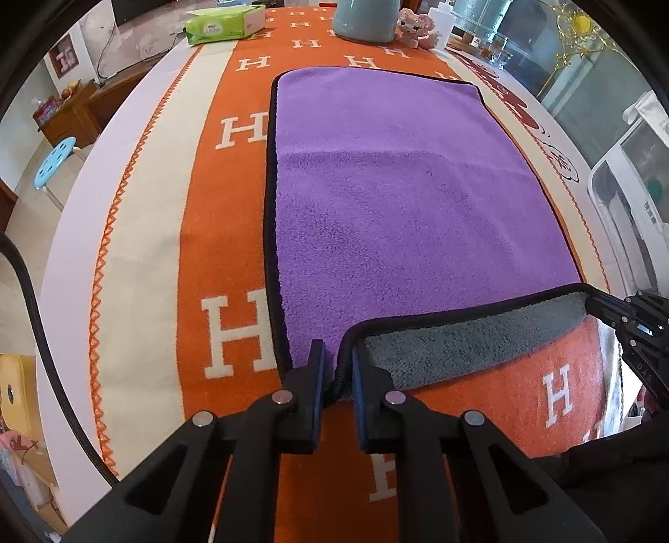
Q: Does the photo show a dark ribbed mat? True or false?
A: false
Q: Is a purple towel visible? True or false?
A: true
